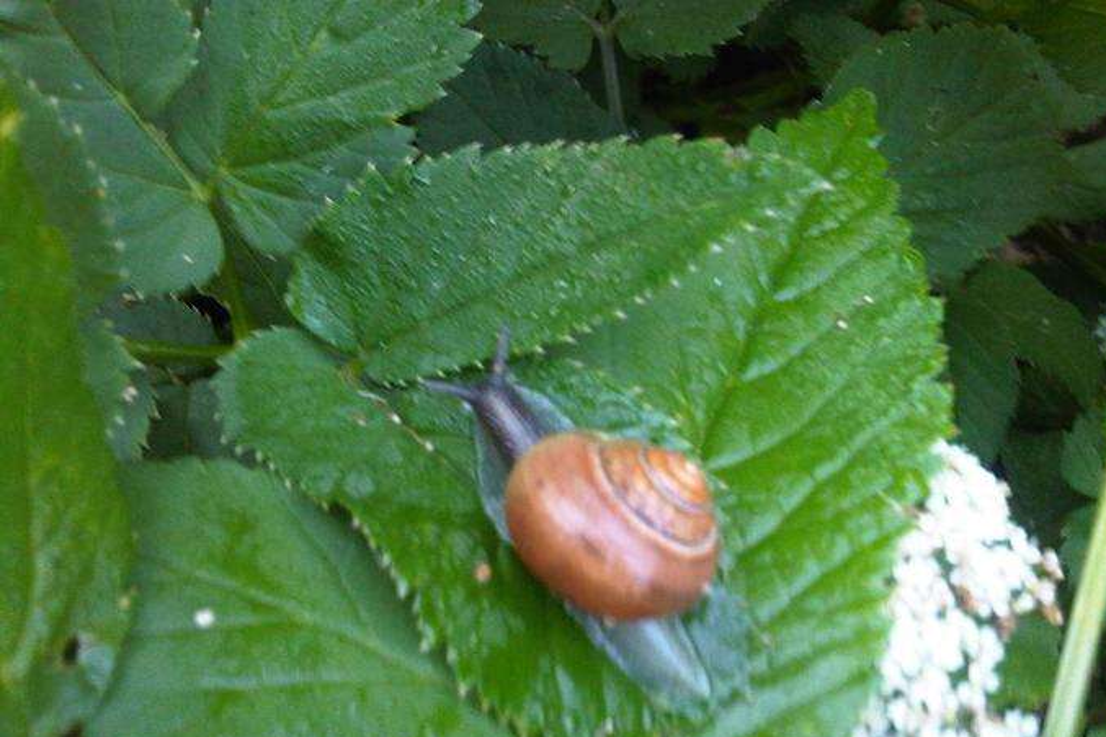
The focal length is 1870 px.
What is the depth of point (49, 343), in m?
0.161
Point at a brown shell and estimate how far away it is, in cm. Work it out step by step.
Pixel: (613, 523)
Endpoints: (508, 474), (713, 571)
Span in the image = sqrt((713 - 508)**2 + (571 - 474)**2) = 227 px
Physical span ~ 2.2 cm
Depth = focal length * physical span / span in the image = 1870 * 2.2 / 227 = 18.1 cm
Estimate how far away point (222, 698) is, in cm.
16.9
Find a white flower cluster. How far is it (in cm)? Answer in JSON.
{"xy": [946, 656], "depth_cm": 19.0}
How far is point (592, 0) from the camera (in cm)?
25.1
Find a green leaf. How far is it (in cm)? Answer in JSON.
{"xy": [794, 464], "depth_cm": 19.0}
